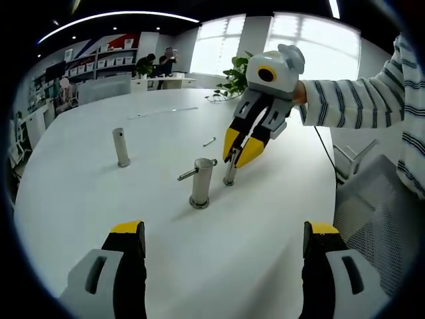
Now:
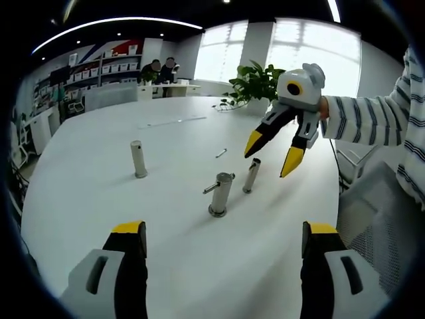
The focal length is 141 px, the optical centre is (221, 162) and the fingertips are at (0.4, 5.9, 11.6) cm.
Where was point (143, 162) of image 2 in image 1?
[126, 150]
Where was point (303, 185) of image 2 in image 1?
[293, 179]
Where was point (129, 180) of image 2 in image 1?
[113, 169]
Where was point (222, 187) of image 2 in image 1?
[201, 174]
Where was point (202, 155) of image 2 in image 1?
[189, 144]
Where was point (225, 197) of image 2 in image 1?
[206, 186]
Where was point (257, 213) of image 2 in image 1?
[242, 206]
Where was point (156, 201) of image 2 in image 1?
[136, 190]
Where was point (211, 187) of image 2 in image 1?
[187, 174]
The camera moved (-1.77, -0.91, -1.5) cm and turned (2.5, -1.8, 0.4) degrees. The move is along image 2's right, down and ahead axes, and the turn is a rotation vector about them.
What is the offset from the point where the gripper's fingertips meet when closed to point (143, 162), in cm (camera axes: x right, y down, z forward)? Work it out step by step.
In image 1: (126, 150)
Lens distortion: too large to triangulate
Depth: about 21.9 cm
Right of the camera: about -13.6 cm
Down from the camera: about 0.1 cm
From the fingertips = (right, down, depth) - fingertips = (-13.6, 0.1, 21.9) - (0.4, 5.9, 11.6) = (-14.0, -5.8, 10.3) cm
If I closed now, would that point be between the fingertips? no
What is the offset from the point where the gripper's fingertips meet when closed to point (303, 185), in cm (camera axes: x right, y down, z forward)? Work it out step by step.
In image 1: (293, 179)
Lens distortion: too large to triangulate
Depth: about 28.4 cm
Right of the camera: about 19.1 cm
Down from the camera: about 5.5 cm
From the fingertips = (right, down, depth) - fingertips = (19.1, 5.5, 28.4) - (0.4, 5.9, 11.6) = (18.7, -0.4, 16.8) cm
If I closed now, would that point be between the fingertips? no
